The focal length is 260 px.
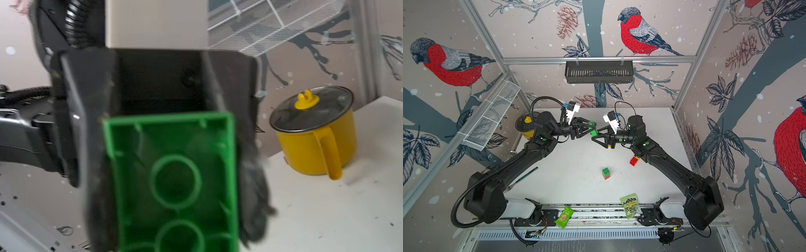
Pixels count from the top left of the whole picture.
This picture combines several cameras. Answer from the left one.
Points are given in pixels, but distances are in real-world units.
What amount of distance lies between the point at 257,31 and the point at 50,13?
1.607 feet

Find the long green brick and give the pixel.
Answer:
(178,241)

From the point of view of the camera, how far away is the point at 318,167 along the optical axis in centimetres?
55.4

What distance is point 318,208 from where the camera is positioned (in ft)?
1.63

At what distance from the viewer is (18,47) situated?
1.948 feet

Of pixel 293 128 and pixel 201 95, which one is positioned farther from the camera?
pixel 293 128

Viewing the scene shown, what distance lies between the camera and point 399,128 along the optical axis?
581 mm

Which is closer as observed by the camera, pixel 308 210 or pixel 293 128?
pixel 308 210

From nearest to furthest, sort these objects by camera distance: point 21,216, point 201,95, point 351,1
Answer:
point 201,95 < point 21,216 < point 351,1

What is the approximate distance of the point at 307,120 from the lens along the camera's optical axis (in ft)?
1.75

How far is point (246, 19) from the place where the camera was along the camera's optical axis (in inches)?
24.08

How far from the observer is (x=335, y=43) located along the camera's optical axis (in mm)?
715

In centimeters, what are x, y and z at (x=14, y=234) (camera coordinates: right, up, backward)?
(-25.8, -14.0, -35.2)

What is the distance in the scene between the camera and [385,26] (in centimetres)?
66.0

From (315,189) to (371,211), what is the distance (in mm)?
114

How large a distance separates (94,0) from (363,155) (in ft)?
1.91

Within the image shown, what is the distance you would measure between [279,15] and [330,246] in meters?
0.46

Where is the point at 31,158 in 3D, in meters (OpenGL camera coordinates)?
(-0.159, -0.030, -0.248)
